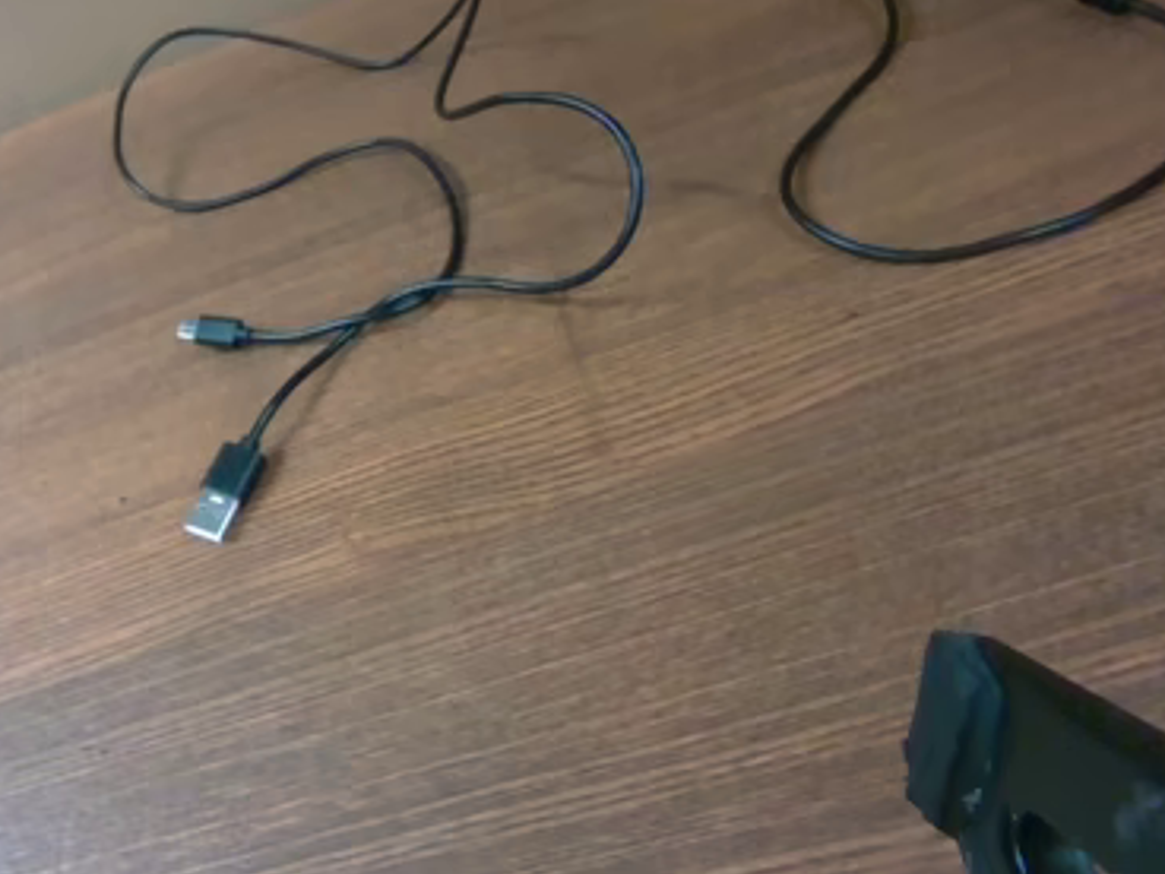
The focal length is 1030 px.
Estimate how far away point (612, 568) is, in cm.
24.4
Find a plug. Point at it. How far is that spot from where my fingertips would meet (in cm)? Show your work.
Where the fingertips would meet: pixel (440, 681), depth: about 9.5 cm
Plug: pixel (239, 463), depth: about 30.2 cm
Forward = object depth - fingertip depth = 30.2 - 9.5 = 20.7 cm
Right of the fingertips: about -5.9 cm
Down from the fingertips: about 1.2 cm
Straight-line distance = sqrt(forward^2 + right^2 + down^2) = sqrt(20.7^2 + (-5.9)^2 + 1.2^2) = 21.6 cm
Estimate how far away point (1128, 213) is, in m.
0.271
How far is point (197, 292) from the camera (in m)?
0.389
